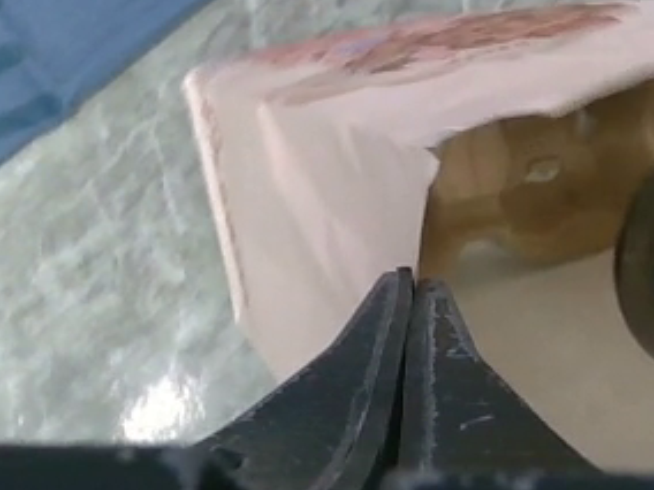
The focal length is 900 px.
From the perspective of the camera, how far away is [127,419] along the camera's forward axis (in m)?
0.420

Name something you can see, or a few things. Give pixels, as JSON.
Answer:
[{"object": "bag", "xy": [314, 171]}]

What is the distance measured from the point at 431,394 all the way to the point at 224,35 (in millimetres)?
346

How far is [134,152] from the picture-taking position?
41.1cm

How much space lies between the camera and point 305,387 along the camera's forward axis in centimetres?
9.7

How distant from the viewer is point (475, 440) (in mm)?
81

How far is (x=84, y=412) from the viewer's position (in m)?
0.416

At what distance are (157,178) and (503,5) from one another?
189 mm

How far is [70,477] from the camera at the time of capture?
0.117ft

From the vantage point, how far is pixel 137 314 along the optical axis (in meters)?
0.417

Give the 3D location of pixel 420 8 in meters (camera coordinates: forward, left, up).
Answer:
(0.434, -0.046, 0.116)

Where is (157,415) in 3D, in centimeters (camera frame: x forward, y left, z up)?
(42.3, 7.4, -7.6)

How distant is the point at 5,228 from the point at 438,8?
0.221 metres

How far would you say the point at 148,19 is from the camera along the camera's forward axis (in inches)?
15.90
